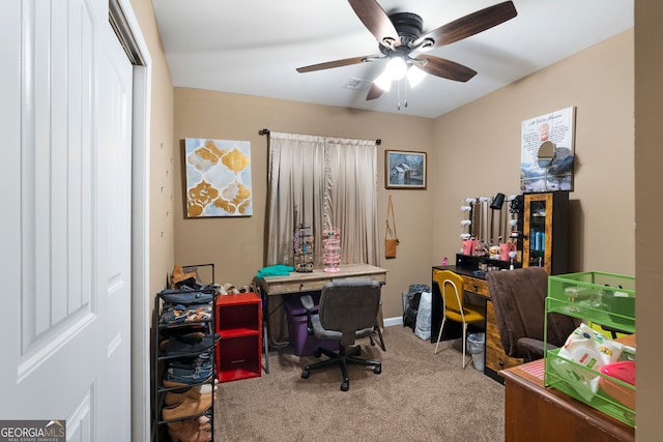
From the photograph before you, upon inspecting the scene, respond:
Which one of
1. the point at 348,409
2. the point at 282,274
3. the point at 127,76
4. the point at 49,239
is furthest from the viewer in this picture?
the point at 282,274

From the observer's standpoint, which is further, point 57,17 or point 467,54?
point 467,54

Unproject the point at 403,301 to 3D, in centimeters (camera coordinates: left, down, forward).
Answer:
(-93, 104, 392)

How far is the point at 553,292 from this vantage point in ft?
3.36

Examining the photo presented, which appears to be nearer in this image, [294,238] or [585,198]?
[585,198]

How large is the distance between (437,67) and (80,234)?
224 centimetres

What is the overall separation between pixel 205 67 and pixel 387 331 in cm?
336

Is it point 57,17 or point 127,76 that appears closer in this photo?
point 57,17

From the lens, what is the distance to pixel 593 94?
7.59ft

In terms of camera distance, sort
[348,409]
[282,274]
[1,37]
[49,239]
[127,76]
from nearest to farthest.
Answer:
[1,37]
[49,239]
[127,76]
[348,409]
[282,274]

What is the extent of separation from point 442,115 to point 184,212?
130 inches

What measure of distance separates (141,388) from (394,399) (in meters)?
1.70

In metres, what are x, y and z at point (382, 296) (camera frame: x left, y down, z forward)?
(-0.64, 0.95, 3.80)

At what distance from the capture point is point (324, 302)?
7.94 ft

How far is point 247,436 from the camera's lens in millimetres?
1924

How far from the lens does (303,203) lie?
3.38 metres

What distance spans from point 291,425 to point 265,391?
0.48 metres

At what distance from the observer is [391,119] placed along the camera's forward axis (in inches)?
151

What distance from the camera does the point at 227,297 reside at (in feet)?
9.05

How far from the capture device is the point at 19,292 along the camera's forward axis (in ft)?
1.80

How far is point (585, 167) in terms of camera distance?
2.37 metres

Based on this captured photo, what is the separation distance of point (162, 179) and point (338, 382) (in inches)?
83.5

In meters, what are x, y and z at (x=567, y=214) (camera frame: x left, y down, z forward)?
(-1.85, -0.05, 2.39)
